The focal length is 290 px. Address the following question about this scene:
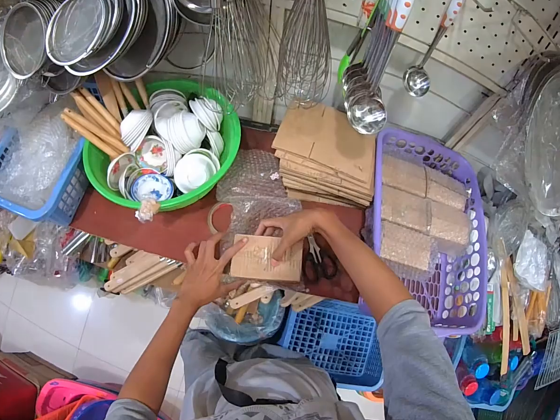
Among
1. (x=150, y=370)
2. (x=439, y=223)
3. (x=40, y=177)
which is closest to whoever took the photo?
(x=150, y=370)

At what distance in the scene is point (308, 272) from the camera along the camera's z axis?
62.1cm

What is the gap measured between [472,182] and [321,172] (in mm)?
449

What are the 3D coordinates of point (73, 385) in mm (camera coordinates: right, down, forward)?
(-834, 762, 817)

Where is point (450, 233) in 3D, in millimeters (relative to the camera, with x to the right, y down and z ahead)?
(415, 51, 605)

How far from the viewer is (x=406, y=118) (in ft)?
2.209

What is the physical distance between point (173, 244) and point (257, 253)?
0.200m

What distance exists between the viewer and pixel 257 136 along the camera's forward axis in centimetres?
75.4

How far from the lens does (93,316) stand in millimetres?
3460

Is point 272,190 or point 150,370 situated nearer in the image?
point 150,370

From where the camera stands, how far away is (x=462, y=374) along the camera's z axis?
0.619 m

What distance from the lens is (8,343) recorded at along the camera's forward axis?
1.021 meters

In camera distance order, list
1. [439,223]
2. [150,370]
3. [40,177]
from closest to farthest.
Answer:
1. [150,370]
2. [40,177]
3. [439,223]

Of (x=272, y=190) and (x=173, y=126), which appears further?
(x=272, y=190)

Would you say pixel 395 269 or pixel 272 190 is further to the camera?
pixel 272 190

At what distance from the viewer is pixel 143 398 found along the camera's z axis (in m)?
0.329

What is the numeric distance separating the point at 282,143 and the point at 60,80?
1.655 feet

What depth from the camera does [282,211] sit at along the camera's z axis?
0.647 meters

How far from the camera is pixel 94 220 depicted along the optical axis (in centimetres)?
59.1

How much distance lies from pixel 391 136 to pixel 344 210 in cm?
23.0

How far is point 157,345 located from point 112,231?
318mm

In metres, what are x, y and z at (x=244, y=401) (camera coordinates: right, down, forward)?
(-0.041, 0.296, 0.374)

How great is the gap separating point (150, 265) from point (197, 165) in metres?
0.529
